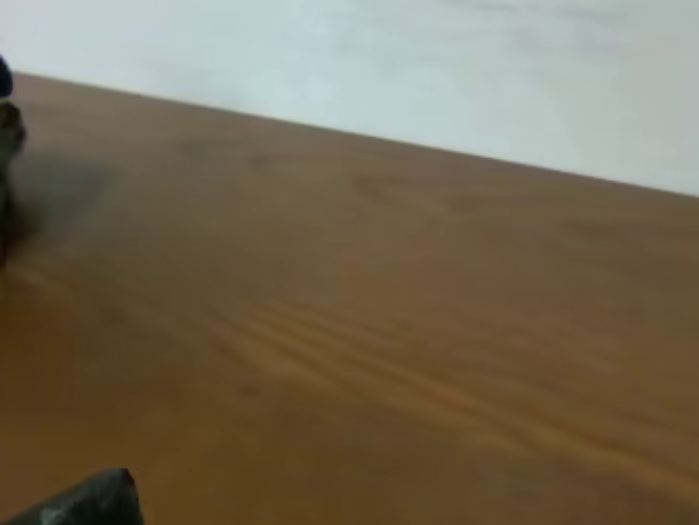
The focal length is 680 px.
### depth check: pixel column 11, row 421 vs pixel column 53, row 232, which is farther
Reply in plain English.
Pixel column 53, row 232 is further.

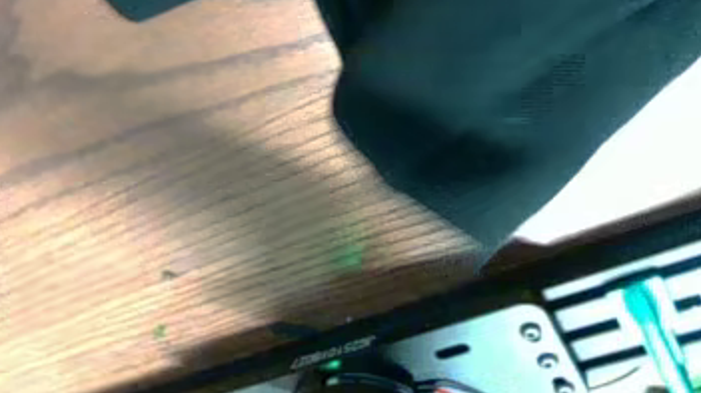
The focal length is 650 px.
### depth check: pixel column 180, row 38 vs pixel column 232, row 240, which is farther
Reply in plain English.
Pixel column 232, row 240 is further.

